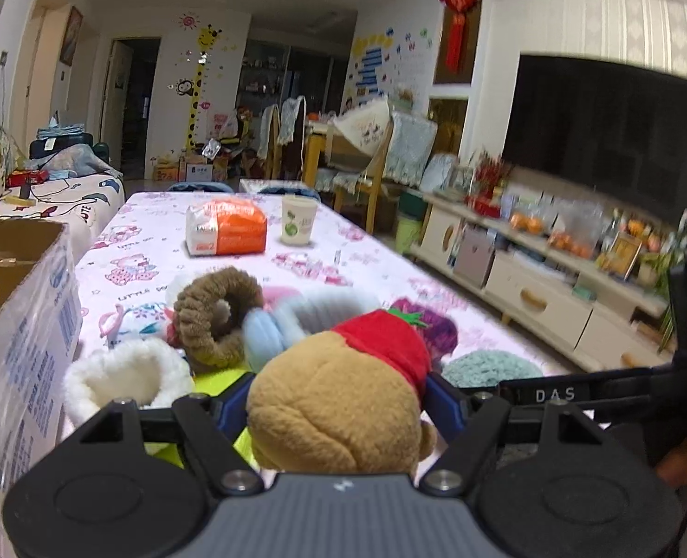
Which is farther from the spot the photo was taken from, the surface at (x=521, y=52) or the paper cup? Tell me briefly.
The surface at (x=521, y=52), by depth.
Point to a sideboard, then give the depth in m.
(x=530, y=291), 1.2 meters
